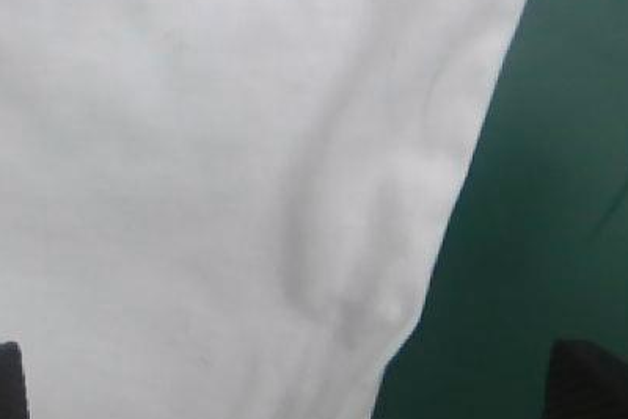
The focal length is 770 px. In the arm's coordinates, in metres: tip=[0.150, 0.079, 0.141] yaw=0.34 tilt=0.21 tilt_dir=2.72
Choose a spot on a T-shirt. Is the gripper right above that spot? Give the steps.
T-shirt: pixel (127, 115)
Spot straight below the gripper: (318, 267)
Offset right in the image ≈ -0.046 m
Offset up in the image ≈ 0.035 m
Image right, in the arm's axes = (cos(yaw), sin(yaw)) = (cos(0.34), sin(0.34)) = (0.943, 0.333)
Image up, in the arm's axes = (-sin(yaw), cos(yaw)) = (-0.333, 0.943)
Move = offset right × image right + offset up × image up = -0.046 × (0.943, 0.333) + 0.035 × (-0.333, 0.943) = (-0.055, 0.018) m
Goal = tip + move = (0.150, 0.079) + (-0.055, 0.018) = (0.095, 0.097) m
Length of the move = √((-0.055)² + 0.018²) = 0.058 m
Lined up (within 0.02 m)? 0.058 ≥ 0.02, so no
